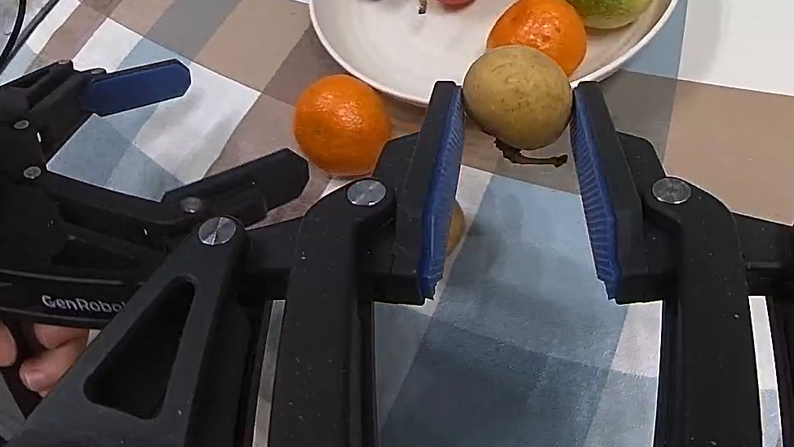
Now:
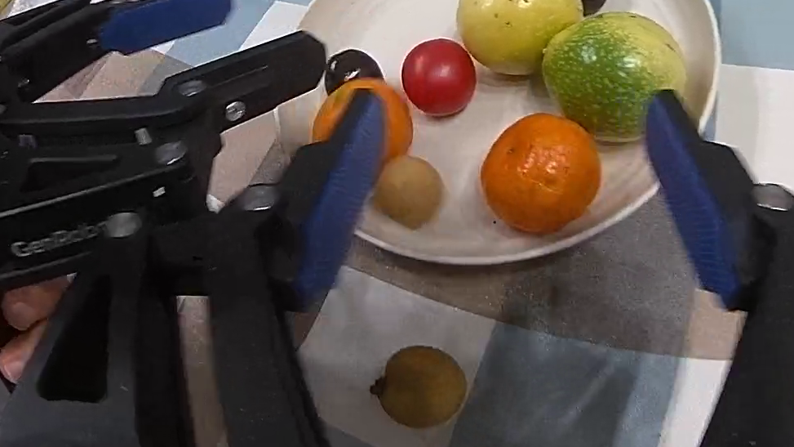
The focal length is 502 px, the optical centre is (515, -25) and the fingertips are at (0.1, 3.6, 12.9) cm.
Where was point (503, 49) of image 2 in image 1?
out of view
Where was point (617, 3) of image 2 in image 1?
out of view
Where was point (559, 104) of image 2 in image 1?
out of view
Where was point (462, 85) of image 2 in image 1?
out of view
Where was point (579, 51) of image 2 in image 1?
out of view
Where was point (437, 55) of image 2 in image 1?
out of view
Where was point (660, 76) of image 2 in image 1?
out of view
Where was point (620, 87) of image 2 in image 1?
out of view
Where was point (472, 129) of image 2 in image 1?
[480, 17]
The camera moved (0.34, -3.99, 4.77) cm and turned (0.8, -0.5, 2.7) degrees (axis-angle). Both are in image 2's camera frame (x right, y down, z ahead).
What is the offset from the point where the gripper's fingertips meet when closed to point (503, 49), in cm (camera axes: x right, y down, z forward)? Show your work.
Match in image 1: out of view, so can't triangulate
Depth: about 20.8 cm
Right of the camera = (x - centre x) * depth / focal length = (503 - 515) * 20.8 / 502 = -0.5 cm
Down from the camera = (y - centre y) * depth / focal length = (49 - (-25)) * 20.8 / 502 = 3.1 cm
From the fingertips = (right, down, depth) - fingertips = (-0.5, 3.1, 20.8) - (0.1, 3.6, 12.9) = (-0.6, -0.5, 7.9) cm
Would closing now pinch that exact spot? no
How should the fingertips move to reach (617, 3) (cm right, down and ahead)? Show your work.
Match in image 1: out of view, so can't triangulate
Depth: about 25.1 cm
Right of the camera = (x - centre x) * depth / focal length = (617 - 515) * 25.1 / 502 = 5.1 cm
Down from the camera = (y - centre y) * depth / focal length = (3 - (-25)) * 25.1 / 502 = 1.4 cm
From the fingertips = (right, down, depth) - fingertips = (5.1, 1.4, 25.1) - (0.1, 3.6, 12.9) = (5.0, -2.2, 12.2) cm
Would closing now pinch that exact spot? no
